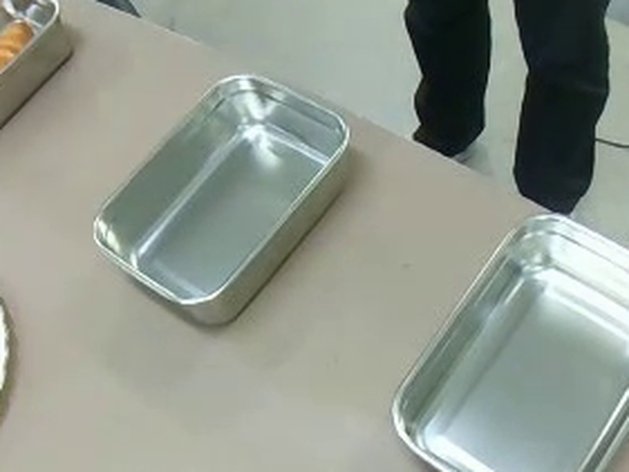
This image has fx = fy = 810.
camera-nearest of the spot at (x=334, y=23) and the spot at (x=303, y=204) ... the spot at (x=303, y=204)
the spot at (x=576, y=466) camera range ... 0.49 m
the spot at (x=515, y=110) camera range ... 1.77 m
more distant of the spot at (x=607, y=213) / the spot at (x=390, y=43) ... the spot at (x=390, y=43)
range to the spot at (x=274, y=289) ... 0.59 m
